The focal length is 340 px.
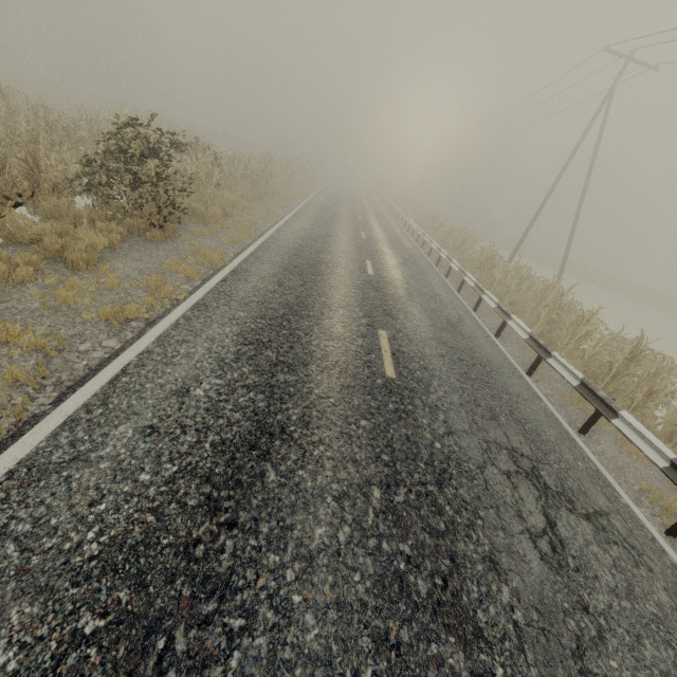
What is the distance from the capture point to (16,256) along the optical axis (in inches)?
215

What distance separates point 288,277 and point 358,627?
7022 mm

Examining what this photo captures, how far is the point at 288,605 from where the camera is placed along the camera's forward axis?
2408 mm

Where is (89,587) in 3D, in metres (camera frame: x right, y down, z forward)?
(-1.61, 1.61, 2.19)

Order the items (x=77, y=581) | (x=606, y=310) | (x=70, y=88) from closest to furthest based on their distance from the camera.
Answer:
(x=77, y=581), (x=606, y=310), (x=70, y=88)

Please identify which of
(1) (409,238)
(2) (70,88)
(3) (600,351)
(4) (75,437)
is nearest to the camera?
(4) (75,437)

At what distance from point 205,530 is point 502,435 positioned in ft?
14.4

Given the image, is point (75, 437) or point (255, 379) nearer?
point (75, 437)

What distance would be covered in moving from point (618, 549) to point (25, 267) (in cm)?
920

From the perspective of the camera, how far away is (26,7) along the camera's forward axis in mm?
34969

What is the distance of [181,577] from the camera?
238 centimetres

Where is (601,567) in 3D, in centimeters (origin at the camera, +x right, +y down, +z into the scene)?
(282, 246, 363)

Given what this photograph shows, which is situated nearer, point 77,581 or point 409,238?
point 77,581

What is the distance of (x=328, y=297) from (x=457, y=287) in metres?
8.60

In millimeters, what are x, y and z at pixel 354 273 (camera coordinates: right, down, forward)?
(500, -1985, 10328)

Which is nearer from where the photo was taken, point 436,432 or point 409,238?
point 436,432

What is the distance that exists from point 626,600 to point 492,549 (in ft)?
4.78

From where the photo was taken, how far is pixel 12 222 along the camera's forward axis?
20.1 feet

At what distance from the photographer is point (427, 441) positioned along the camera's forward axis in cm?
446

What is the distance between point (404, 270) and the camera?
12.9 meters

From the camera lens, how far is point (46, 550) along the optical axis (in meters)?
2.30

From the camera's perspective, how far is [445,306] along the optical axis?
10.6 metres
